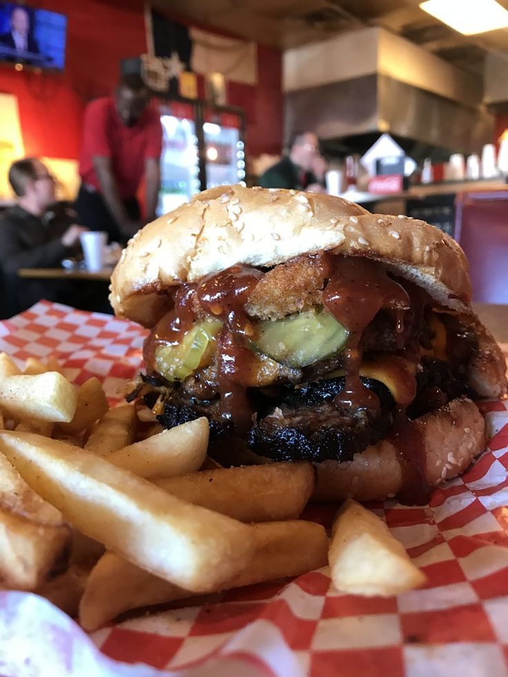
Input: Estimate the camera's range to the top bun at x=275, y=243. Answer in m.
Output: about 0.271m
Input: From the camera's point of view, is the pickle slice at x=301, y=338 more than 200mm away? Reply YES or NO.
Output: YES
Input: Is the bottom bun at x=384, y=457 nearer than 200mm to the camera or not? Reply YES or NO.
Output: NO
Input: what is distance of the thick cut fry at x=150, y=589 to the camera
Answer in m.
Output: about 0.218m
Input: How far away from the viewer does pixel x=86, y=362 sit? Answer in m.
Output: about 0.394m
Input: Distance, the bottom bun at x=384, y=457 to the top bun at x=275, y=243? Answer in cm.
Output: about 7.7cm
